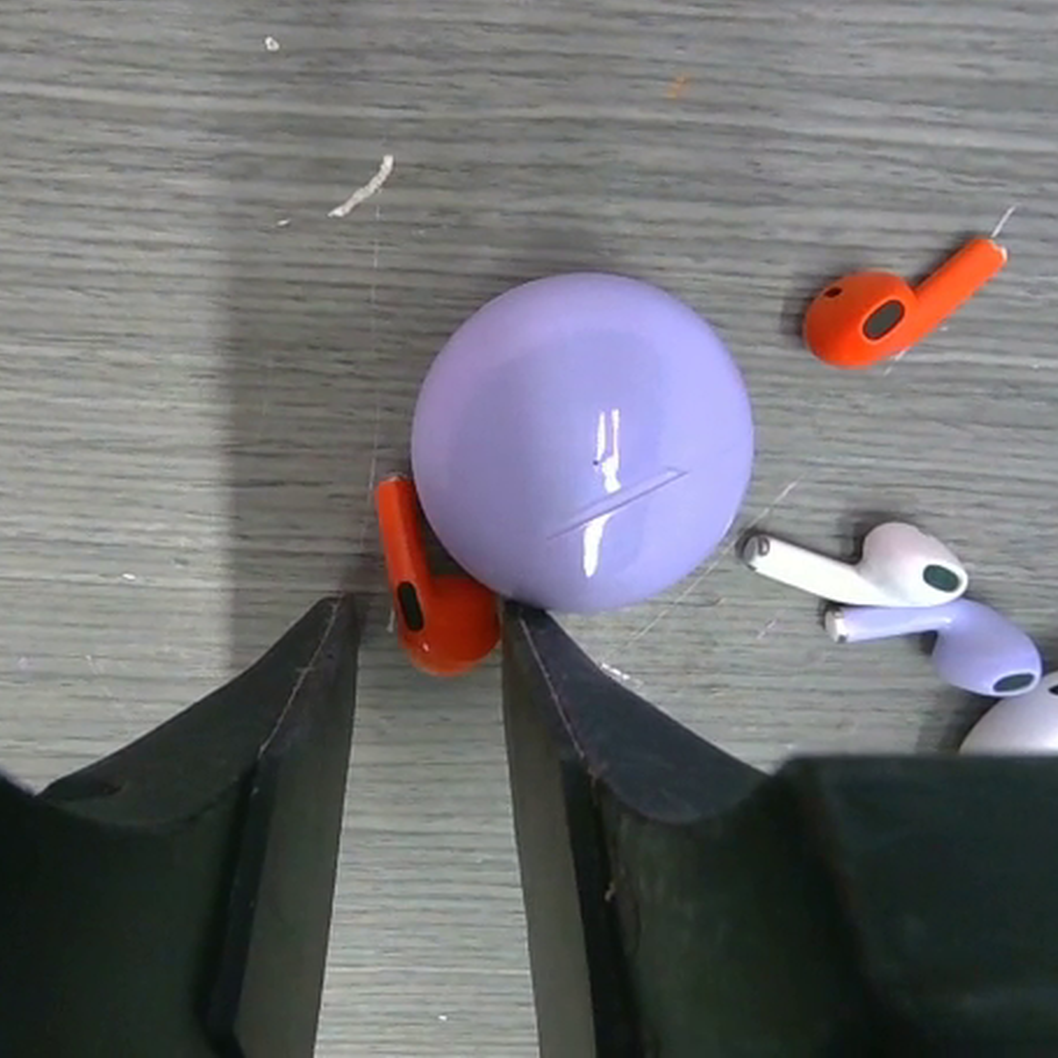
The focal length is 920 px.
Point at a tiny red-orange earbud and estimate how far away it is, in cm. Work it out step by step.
Location: (868, 315)
Edge pixels: (805, 338), (993, 275)
Span in pixels = √((993 - 805)² + (338 - 275)²) = 198 px
Actual span ≈ 3.0 cm
Distance = focal length × actual span / span in pixels = 920 × 3.0 / 198 = 13.9 cm
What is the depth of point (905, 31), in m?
0.13
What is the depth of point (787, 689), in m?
0.16
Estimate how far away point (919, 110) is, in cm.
13.4
